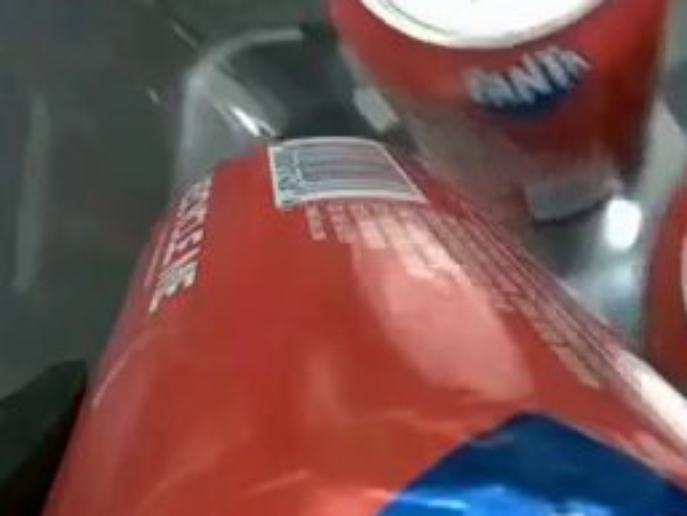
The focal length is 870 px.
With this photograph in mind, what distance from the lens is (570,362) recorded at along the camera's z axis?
0.230ft

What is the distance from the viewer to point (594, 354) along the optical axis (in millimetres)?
74

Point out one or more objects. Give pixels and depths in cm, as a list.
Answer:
- red soda can (471, 471): 5.6 cm

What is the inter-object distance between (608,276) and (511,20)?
126 mm

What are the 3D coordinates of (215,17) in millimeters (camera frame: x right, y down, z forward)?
(-47, -87, 313)

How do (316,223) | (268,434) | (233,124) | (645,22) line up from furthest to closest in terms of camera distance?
1. (233,124)
2. (645,22)
3. (316,223)
4. (268,434)

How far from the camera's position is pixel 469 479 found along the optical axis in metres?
0.056

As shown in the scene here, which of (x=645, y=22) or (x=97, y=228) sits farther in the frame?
(x=97, y=228)

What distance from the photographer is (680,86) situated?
0.857ft

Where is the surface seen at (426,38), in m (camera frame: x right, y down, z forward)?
(0.014, -0.037, 0.148)

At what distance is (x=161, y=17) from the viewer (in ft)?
1.053

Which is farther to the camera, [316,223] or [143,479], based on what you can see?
[316,223]

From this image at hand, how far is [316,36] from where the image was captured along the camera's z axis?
0.971ft

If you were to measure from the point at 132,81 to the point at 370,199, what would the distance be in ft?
0.811

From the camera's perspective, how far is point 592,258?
25.7 centimetres

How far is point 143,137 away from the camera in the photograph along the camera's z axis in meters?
0.315

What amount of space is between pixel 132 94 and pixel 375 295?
266 millimetres

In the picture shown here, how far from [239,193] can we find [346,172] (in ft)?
0.044
